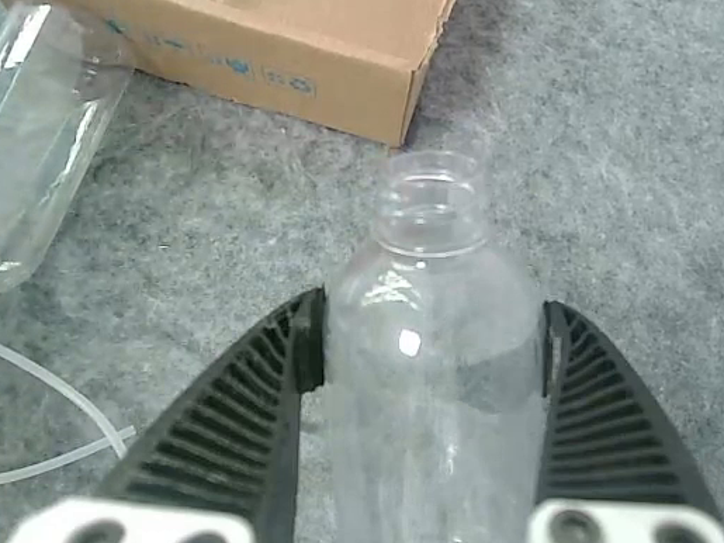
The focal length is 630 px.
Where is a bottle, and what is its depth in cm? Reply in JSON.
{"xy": [433, 411], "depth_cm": 13.4}
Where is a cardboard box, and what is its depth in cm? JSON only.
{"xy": [315, 66], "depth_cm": 21.3}
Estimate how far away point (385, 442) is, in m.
0.138
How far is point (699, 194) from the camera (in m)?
0.254
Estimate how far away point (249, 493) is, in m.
0.082
